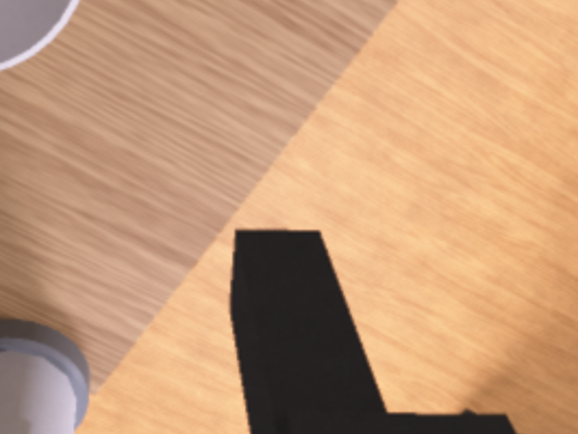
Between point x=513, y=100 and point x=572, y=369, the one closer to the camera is point x=513, y=100.
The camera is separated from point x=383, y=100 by 1.29m.
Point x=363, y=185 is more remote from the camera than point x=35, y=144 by 0.87m.
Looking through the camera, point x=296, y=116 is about 0.50m away.
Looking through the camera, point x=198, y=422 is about 1.57m away.
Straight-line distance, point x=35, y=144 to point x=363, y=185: 0.90m.
